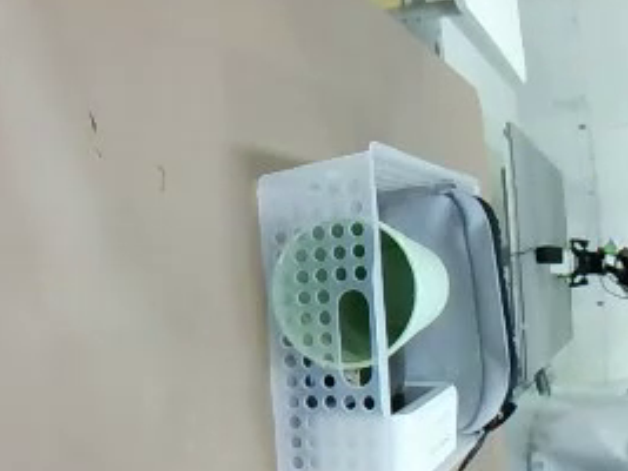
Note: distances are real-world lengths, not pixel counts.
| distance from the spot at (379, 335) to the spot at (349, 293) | 3.6 cm |
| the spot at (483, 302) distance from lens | 63.9 cm |
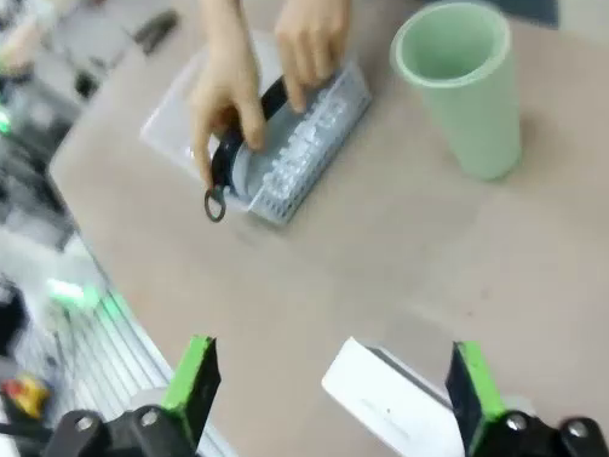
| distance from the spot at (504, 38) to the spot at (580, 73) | 15.4 cm |
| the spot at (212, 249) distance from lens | 62.1 cm |
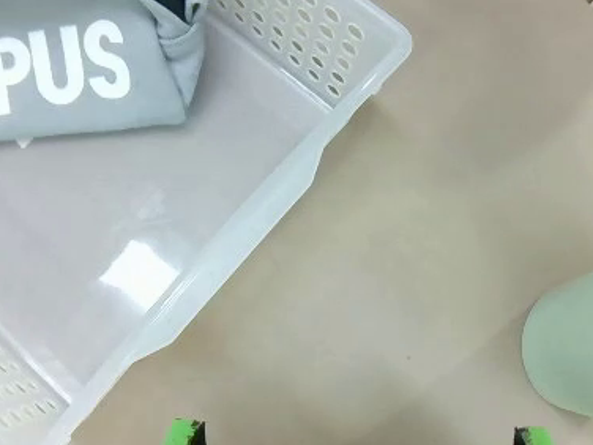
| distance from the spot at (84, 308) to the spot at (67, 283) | 1.5 cm |
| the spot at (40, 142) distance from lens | 27.0 cm |
